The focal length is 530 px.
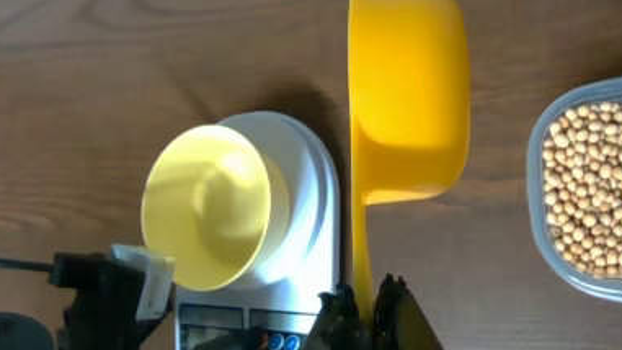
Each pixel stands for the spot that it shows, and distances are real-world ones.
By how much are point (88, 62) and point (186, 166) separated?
0.275 m

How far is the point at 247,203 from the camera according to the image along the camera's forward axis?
42.9 cm

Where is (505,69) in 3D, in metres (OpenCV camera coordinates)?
(0.144, -0.078, 0.378)

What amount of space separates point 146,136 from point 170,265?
228 millimetres

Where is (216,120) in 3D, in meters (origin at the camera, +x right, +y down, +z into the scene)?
(-0.089, -0.053, 0.510)

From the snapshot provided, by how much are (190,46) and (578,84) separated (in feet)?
1.207

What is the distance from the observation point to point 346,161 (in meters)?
0.432

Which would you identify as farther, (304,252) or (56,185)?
(56,185)

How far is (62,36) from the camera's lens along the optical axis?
64.9 centimetres

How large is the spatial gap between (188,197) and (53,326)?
0.263 metres

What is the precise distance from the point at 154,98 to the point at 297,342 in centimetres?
29.2

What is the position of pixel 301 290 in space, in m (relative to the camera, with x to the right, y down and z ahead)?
(-0.006, 0.088, 0.413)

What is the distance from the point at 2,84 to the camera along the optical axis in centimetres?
69.7

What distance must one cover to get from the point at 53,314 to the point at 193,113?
0.864ft

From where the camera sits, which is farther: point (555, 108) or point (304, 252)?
point (304, 252)

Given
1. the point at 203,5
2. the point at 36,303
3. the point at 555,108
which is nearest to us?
the point at 555,108

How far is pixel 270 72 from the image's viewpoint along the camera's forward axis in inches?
19.14

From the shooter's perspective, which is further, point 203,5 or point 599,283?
point 203,5

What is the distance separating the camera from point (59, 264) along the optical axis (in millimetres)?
338

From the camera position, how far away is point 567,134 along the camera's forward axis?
0.937 ft

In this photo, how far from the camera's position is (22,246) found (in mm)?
626

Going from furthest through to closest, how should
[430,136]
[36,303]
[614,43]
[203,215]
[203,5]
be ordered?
[36,303] → [203,5] → [203,215] → [614,43] → [430,136]

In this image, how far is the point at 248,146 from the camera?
383 mm
